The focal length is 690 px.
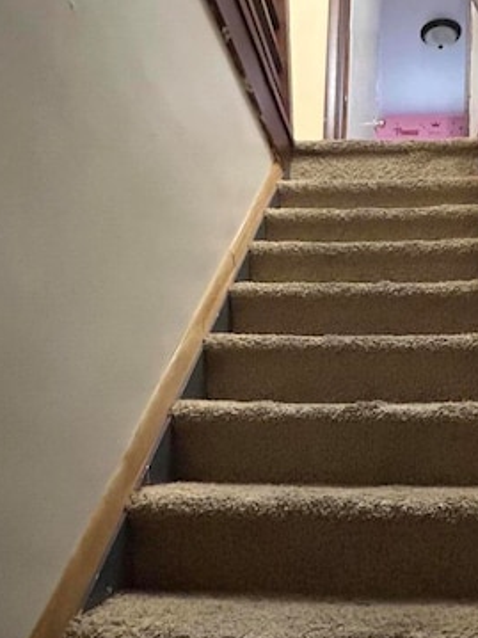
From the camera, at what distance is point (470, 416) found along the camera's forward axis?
4.36 feet

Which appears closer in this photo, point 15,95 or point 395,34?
point 15,95

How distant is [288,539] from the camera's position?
3.84 feet

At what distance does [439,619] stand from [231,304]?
3.71ft

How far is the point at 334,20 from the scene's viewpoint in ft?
14.0

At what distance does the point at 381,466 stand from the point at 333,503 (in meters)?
0.25

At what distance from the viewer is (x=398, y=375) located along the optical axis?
159 centimetres

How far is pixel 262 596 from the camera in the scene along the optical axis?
1.14 meters

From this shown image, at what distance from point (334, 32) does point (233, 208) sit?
8.48 ft

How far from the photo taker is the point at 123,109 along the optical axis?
1.43 metres

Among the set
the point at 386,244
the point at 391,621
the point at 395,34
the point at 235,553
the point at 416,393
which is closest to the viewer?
the point at 391,621

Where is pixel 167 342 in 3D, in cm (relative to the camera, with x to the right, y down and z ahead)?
(-14, 6, 156)

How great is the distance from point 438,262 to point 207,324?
2.32 ft

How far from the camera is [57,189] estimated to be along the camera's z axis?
1.15 meters

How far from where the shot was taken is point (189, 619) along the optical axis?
3.36 feet

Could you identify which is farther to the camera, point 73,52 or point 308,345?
point 308,345

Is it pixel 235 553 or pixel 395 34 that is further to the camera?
pixel 395 34

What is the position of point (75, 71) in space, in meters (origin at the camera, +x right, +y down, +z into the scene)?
(-0.25, -0.38, 1.24)

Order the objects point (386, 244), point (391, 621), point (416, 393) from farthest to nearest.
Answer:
point (386, 244), point (416, 393), point (391, 621)

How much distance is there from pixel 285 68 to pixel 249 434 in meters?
2.15

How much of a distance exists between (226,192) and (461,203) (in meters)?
0.86

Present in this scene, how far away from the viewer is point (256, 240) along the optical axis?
2.28 meters

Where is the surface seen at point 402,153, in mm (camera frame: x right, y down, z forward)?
(676, -654, 2841)
